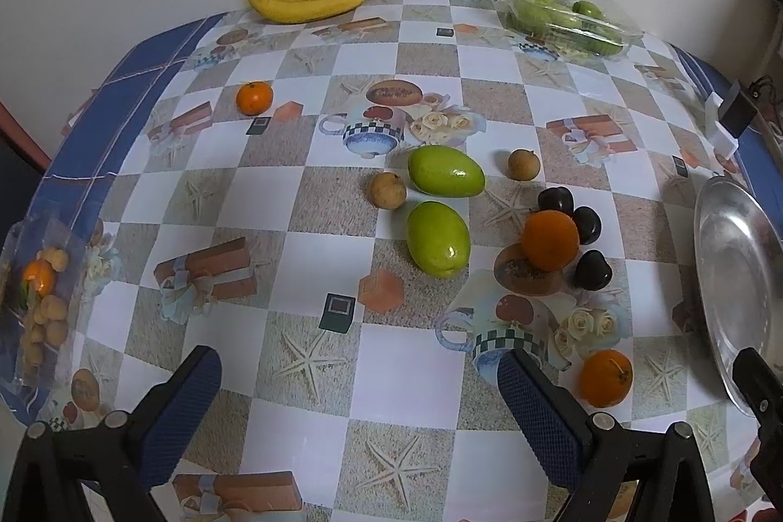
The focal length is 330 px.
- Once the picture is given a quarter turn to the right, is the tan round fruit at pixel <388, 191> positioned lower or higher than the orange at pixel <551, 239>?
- Higher
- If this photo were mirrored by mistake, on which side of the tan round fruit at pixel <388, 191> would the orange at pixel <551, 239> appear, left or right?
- Left
